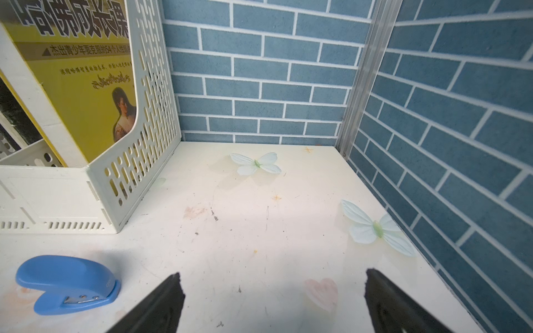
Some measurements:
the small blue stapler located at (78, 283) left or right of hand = left
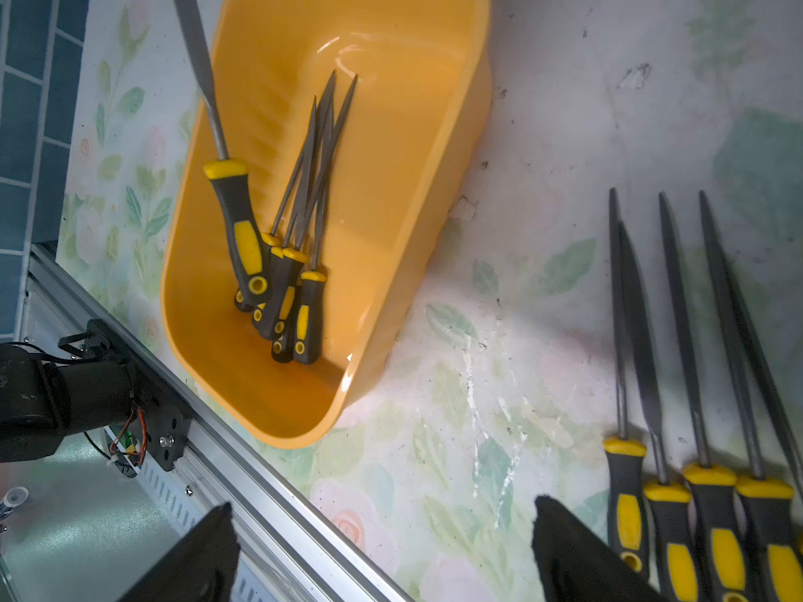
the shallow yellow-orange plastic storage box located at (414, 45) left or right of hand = right
